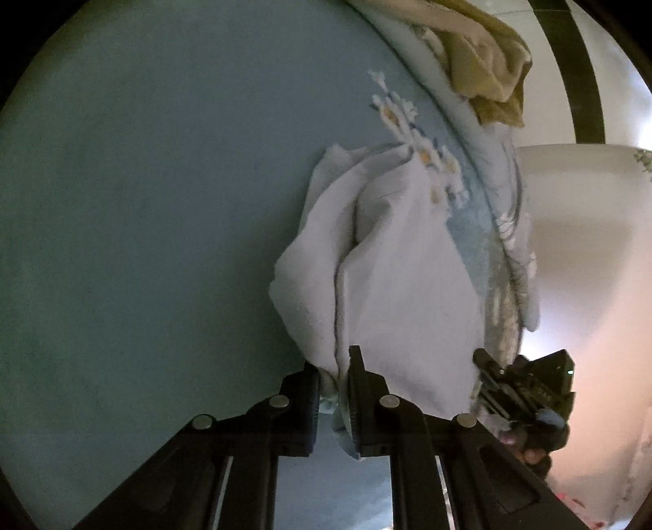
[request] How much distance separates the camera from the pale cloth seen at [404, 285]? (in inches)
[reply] It's roughly 7.1 inches from the lens.
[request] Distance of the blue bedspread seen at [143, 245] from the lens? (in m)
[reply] 0.078 metres from the camera.
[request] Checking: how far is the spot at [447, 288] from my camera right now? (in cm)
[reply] About 24.6 centimetres.
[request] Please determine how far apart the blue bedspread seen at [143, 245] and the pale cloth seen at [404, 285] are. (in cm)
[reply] Around 16.7 centimetres, point to point.
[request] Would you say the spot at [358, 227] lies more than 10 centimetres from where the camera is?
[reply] Yes.
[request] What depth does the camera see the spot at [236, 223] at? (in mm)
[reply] It's 106 millimetres away.
